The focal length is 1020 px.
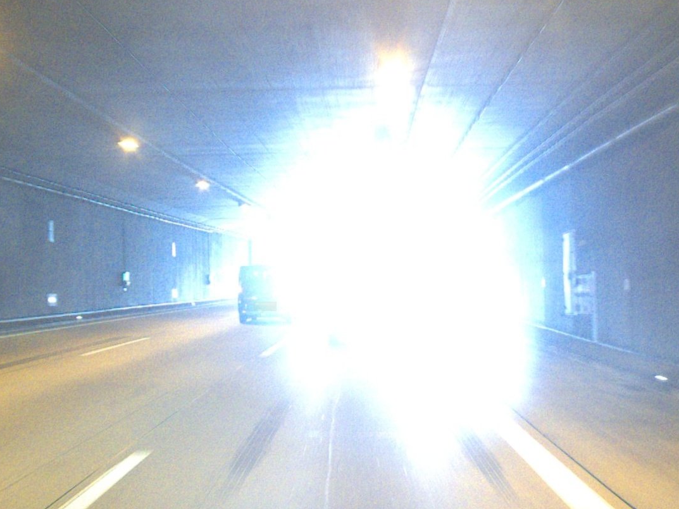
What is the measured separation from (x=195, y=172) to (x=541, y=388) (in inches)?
805

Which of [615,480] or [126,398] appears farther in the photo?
[126,398]

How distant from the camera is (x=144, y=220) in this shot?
48869 mm

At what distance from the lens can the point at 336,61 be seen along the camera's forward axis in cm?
1749

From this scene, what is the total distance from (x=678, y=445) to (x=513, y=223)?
27519 millimetres

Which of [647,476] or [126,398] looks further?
[126,398]

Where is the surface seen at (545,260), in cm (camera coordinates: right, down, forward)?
(609, 17, 3000)

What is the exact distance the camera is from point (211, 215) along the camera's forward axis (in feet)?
183

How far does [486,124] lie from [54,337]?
12.2m

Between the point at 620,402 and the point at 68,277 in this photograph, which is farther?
the point at 68,277

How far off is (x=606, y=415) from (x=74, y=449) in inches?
243

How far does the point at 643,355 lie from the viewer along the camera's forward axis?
19183 millimetres

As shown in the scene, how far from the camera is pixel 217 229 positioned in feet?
215

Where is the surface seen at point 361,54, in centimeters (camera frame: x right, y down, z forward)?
(36, -319, 1710)

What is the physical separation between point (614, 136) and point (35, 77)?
10732mm

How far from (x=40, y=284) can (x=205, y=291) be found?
2963 centimetres

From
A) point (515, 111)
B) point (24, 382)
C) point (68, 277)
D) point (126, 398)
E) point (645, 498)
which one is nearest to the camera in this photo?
point (645, 498)

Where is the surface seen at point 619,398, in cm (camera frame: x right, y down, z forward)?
(381, 187, 1378)

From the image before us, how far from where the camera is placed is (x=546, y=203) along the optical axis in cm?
2967

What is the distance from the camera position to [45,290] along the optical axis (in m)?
34.6

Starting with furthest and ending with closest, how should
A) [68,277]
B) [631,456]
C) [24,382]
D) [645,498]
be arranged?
[68,277]
[24,382]
[631,456]
[645,498]

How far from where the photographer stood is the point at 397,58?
17.5 meters

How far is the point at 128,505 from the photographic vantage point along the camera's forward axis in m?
7.04
